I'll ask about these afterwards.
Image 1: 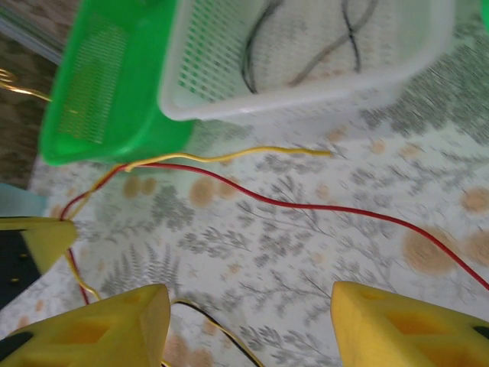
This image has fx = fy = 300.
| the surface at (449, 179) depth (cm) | 25.3 |
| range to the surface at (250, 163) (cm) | 36.6 |
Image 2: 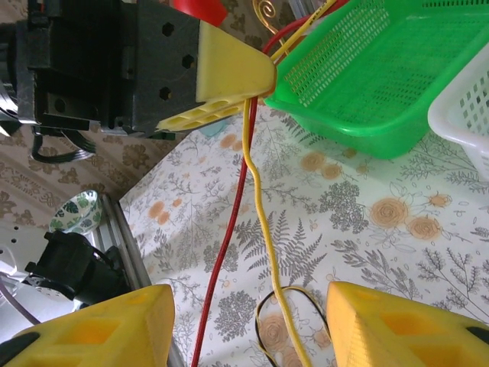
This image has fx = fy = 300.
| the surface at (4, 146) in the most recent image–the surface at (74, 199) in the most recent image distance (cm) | 17.3 |
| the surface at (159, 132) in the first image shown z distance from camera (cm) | 35.8 |
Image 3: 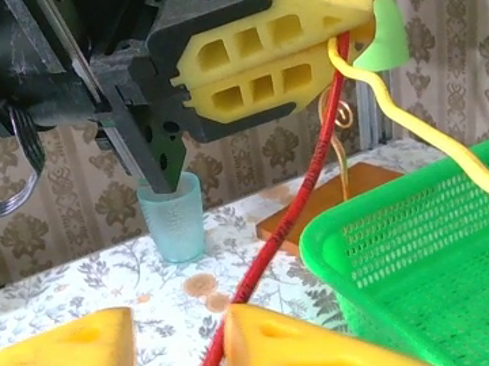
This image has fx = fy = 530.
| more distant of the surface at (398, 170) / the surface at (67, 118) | surface at (398, 170) |
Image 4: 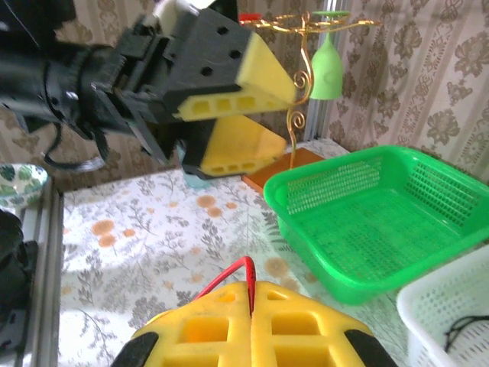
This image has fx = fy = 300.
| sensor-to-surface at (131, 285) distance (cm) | 45.4 |
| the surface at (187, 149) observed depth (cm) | 22.0 |
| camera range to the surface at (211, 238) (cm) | 53.9 |
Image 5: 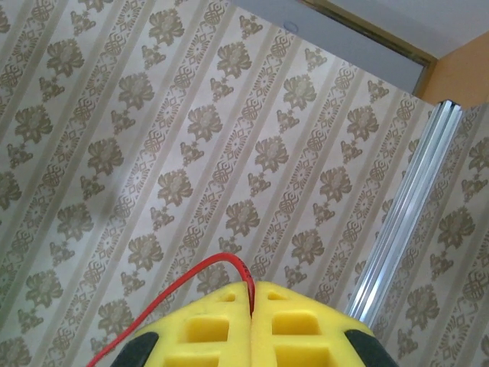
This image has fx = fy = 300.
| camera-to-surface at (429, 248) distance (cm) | 50.2 |
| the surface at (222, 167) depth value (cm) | 57.2 |
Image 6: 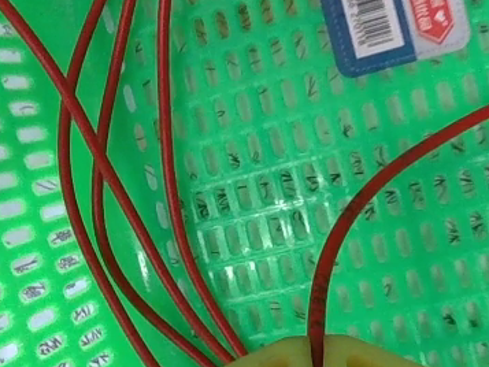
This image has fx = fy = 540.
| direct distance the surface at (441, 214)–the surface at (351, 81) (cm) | 4.3 |
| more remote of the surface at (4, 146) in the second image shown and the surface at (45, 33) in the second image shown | surface at (4, 146) in the second image shown |
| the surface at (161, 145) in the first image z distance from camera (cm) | 38.7 |
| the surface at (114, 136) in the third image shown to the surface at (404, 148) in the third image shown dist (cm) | 73.5 |
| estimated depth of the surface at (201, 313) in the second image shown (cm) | 40.1 |
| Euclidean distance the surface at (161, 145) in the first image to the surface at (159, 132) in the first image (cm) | 3.3 |
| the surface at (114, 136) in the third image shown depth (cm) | 18.9 |
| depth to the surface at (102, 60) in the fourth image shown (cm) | 17.8 |
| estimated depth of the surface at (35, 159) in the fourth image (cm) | 64.8 |
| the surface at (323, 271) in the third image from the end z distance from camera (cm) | 42.6 |
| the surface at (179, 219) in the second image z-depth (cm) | 54.7 |
